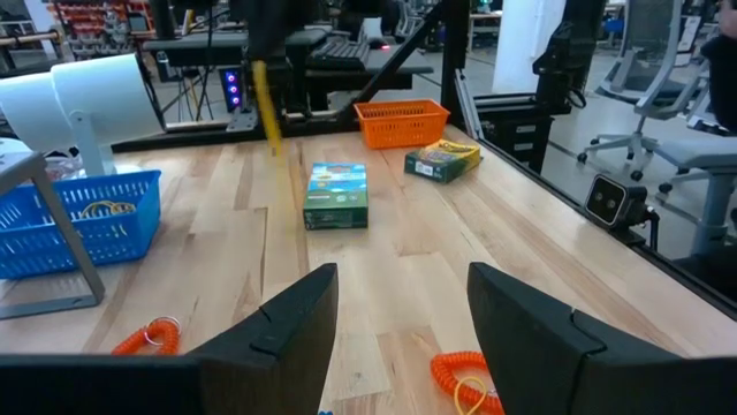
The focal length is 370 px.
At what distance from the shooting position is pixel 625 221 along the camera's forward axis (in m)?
0.39

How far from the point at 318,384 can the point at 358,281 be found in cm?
26.1

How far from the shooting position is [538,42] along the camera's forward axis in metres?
3.33

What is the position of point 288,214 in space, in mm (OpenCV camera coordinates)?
(-102, 5, 457)

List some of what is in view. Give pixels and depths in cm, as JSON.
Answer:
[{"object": "card box", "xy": [335, 195], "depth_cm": 43.7}, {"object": "red-orange tray", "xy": [402, 121], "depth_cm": 63.7}]

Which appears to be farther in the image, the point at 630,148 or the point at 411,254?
the point at 630,148

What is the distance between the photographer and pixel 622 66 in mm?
2678

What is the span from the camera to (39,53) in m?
4.64

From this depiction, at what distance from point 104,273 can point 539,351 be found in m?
0.41

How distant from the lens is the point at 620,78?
2707mm

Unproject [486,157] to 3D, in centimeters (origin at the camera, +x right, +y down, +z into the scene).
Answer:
(18.8, -8.8, 61.0)

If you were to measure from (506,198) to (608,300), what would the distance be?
0.19 meters

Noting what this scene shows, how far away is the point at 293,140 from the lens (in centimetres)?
71.3

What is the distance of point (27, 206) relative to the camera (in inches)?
16.10

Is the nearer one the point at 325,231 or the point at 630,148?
the point at 325,231

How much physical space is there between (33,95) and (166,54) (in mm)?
705

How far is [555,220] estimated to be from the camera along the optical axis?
1.400ft

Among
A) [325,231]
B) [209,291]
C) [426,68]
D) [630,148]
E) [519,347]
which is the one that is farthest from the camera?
[630,148]
